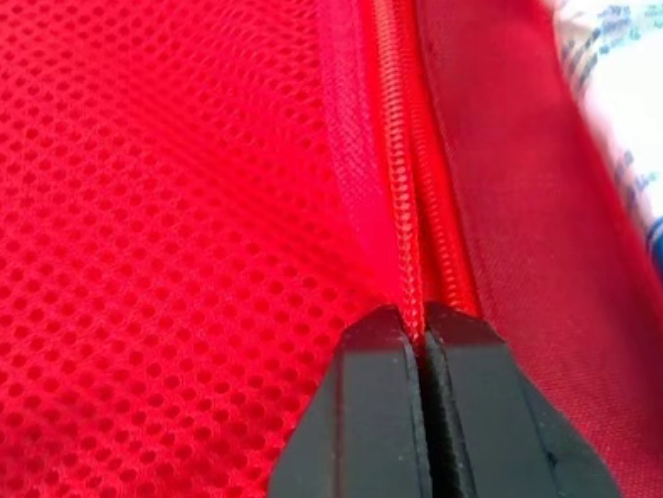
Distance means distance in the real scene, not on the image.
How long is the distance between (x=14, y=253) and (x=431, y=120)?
0.259 feet

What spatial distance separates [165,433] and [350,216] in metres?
0.05

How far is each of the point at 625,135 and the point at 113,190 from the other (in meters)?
0.09

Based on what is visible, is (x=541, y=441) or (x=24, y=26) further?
(x=24, y=26)

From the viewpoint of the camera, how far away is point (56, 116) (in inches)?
5.23

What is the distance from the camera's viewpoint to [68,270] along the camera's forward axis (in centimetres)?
11.5

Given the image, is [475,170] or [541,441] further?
[475,170]

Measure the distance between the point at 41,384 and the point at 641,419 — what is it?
0.10m

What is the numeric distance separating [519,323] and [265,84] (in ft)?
0.22

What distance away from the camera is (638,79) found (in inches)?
4.49

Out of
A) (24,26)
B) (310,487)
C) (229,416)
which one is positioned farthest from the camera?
(24,26)

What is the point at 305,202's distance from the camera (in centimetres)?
11.8

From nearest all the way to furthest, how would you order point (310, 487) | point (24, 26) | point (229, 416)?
1. point (310, 487)
2. point (229, 416)
3. point (24, 26)

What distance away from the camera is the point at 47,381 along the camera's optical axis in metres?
0.11

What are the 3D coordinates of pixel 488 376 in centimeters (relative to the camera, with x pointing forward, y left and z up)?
(7.1, -1.7, -1.4)

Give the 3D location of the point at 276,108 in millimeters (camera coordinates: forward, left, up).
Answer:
(129, 11, 27)

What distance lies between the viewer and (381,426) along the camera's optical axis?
0.215 ft

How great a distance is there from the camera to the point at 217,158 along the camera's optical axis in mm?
125

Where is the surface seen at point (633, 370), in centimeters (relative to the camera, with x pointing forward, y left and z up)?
(11.2, -5.2, -2.1)

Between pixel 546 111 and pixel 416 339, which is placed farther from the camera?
pixel 546 111

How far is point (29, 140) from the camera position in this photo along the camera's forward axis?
0.13 metres

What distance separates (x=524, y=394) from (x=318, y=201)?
0.06 meters

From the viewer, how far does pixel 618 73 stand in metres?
0.12
